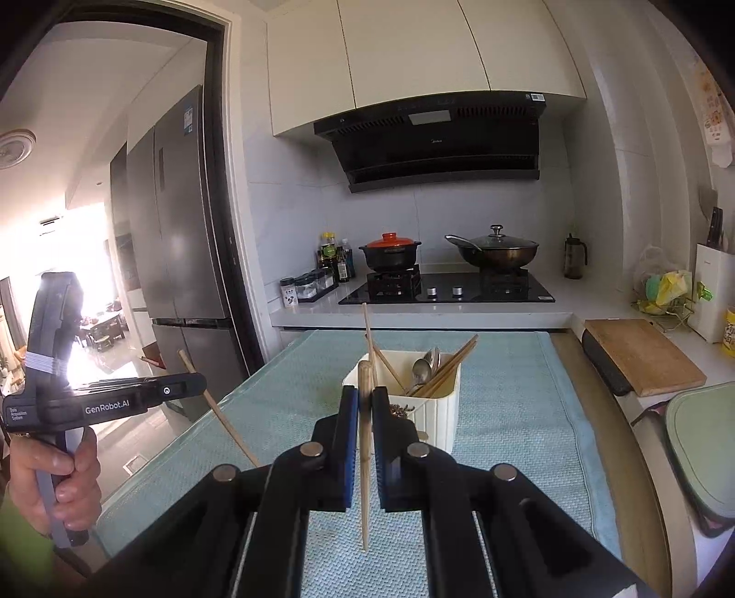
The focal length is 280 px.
Which side of the frame should the arm head for if it wants to touch the wok: right or left?
(1) left
(2) right

(2)

If I flick the wok sideways toward whichever left-or-right border of the image is closest, does it go right or left?
(1) right
(2) left

(1)

